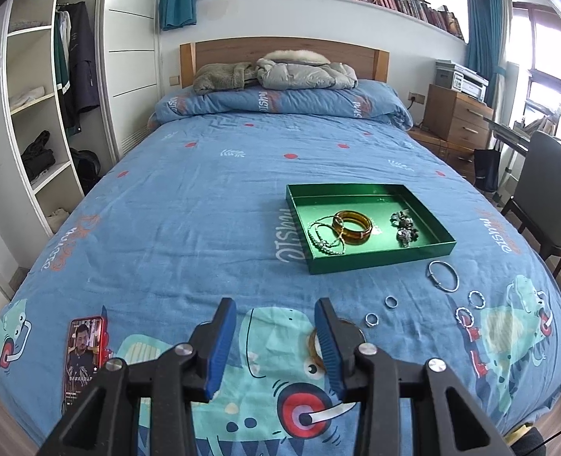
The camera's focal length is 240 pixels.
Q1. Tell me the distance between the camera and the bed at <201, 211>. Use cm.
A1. It's about 47.4cm away.

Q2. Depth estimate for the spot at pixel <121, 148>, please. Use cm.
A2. Maybe 117.6cm.

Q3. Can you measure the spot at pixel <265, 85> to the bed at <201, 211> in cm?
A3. That's roughly 103.1cm.

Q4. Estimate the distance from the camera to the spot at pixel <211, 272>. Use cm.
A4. Close to 35.1cm.

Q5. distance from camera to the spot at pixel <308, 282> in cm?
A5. The spot at pixel <308, 282> sits about 34.2cm away.

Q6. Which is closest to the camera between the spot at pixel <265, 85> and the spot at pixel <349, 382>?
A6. The spot at pixel <349, 382>, by the look of it.

